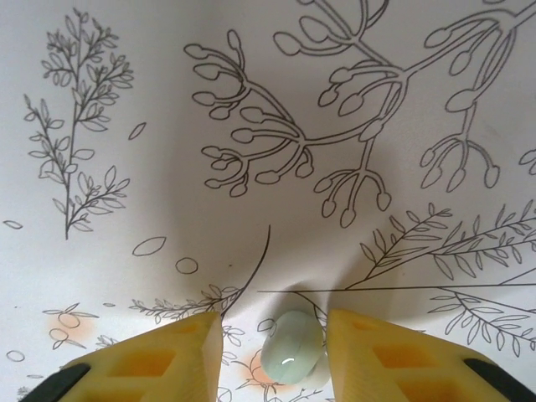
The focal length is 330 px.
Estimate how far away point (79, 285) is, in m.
0.095
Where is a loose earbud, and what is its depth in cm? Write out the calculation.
Location: (292, 350)
Edges: (276, 382), (312, 316)
Size in pixels = √((312 − 276)² + (382 − 316)²) = 75 px
Real size ≈ 2.2 cm
Depth = focal length × real size / size in pixels = 330 × 2.2 / 75 = 9.7 cm
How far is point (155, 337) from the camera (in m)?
0.074
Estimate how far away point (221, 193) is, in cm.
7.8
